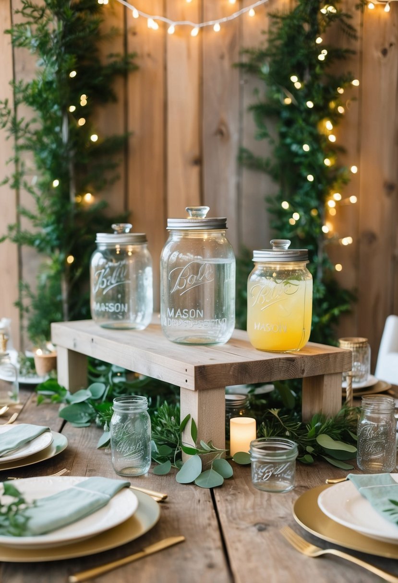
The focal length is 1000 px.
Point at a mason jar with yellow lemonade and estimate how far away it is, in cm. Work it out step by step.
Location: (279, 298)
Endpoints: (278, 351), (281, 239)
Apparent size = √((281 - 278)² + (351 - 239)²) = 112 px
Physical size ≈ 20.4 cm
Distance = focal length × physical size / apparent size = 1000 × 20.4 / 112 = 182.1 cm
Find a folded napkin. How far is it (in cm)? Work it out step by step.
Location: (70, 504)
Endpoints: (26, 525), (129, 482)
Apparent size = √((129 - 26)² + (525 - 482)²) = 112 px
Physical size ≈ 16.3 cm
Distance = focal length × physical size / apparent size = 1000 × 16.3 / 112 = 145.5 cm
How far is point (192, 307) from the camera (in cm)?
186.0
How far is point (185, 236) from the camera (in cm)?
186.9
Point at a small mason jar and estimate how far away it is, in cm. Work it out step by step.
Location: (121, 280)
Endpoints: (120, 224), (122, 328)
Apparent size = √((122 - 120)² + (328 - 224)²) = 104 px
Physical size ≈ 22.2 cm
Distance = focal length × physical size / apparent size = 1000 × 22.2 / 104 = 213.5 cm
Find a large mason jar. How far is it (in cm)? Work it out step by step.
Location: (198, 280)
Endpoints: (197, 206), (198, 343)
Apparent size = √((198 - 197)² + (343 - 206)²) = 137 px
Physical size ≈ 25.5 cm
Distance = focal length × physical size / apparent size = 1000 × 25.5 / 137 = 186.1 cm
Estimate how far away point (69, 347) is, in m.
2.179
